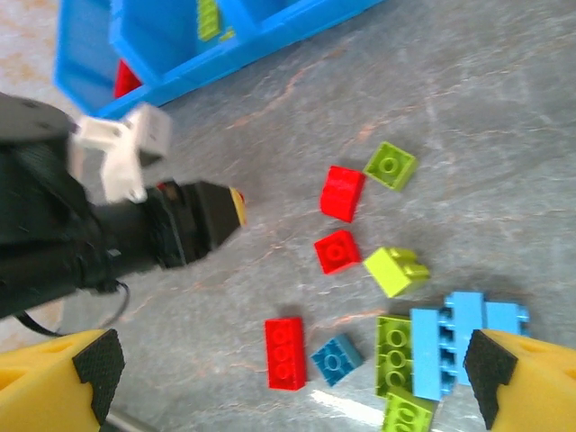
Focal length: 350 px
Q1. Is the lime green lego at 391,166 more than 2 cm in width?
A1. yes

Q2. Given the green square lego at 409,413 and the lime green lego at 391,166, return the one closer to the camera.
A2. the green square lego

